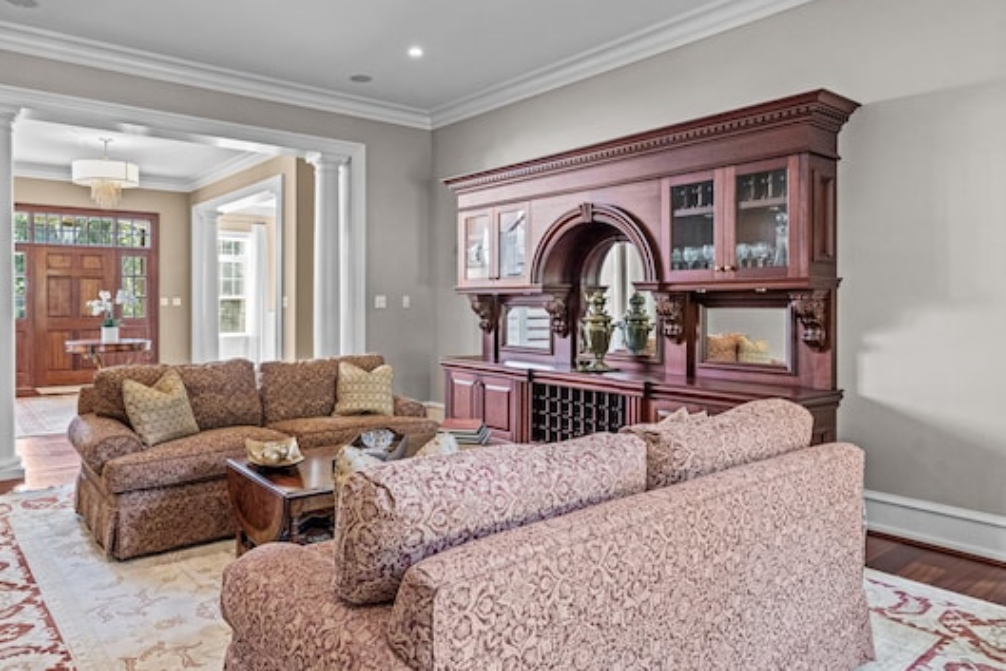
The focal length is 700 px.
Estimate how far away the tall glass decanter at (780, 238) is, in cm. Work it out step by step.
Opposite edges: (781, 211), (781, 266)
Physical size ~ 28.1 cm
Size in pixels = 266 - 211 = 55 px
Depth = focal length * physical size / size in pixels = 700 * 28.1 / 55 = 357.6 cm
